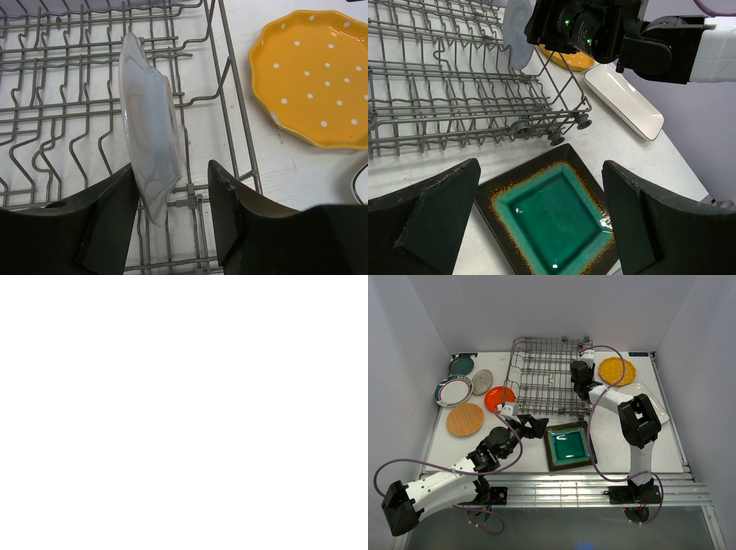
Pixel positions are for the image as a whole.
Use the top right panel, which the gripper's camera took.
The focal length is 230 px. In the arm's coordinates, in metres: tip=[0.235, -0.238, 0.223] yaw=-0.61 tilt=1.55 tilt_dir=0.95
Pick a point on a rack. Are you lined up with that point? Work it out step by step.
Rack: pixel (454, 97)
Going straight down, the gripper lands at: (470, 238)
Error right in the image ≈ -0.078 m
Error up in the image ≈ 0.219 m
Image right, in the arm's axes = (cos(yaw), sin(yaw)) = (cos(-0.61), sin(-0.61)) = (0.820, -0.573)
Image up, in the arm's axes = (-sin(yaw), cos(yaw)) = (0.573, 0.820)
Move = error right × image right + error up × image up = -0.078 × (0.820, -0.573) + 0.219 × (0.573, 0.820) = (0.062, 0.224) m
New position = tip + move = (0.235, -0.238) + (0.062, 0.224) = (0.297, -0.014) m
Distance to move = √(0.062² + 0.224²) = 0.232 m
Lined up (within 0.02 m)? 0.232 ≥ 0.02, so no
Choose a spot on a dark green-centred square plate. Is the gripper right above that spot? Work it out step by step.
Dark green-centred square plate: pixel (555, 218)
Going straight down, the gripper lands at: (470, 238)
Error right in the image ≈ 0.120 m
Error up in the image ≈ 0.043 m
Image right, in the arm's axes = (cos(yaw), sin(yaw)) = (cos(-0.61), sin(-0.61)) = (0.820, -0.573)
Image up, in the arm's axes = (-sin(yaw), cos(yaw)) = (0.573, 0.820)
Move = error right × image right + error up × image up = 0.120 × (0.820, -0.573) + 0.043 × (0.573, 0.820) = (0.123, -0.033) m
New position = tip + move = (0.235, -0.238) + (0.123, -0.033) = (0.358, -0.271) m
Distance to move = √(0.123² + (-0.033)²) = 0.127 m
Lined up (within 0.02 m)? 0.127 ≥ 0.02, so no
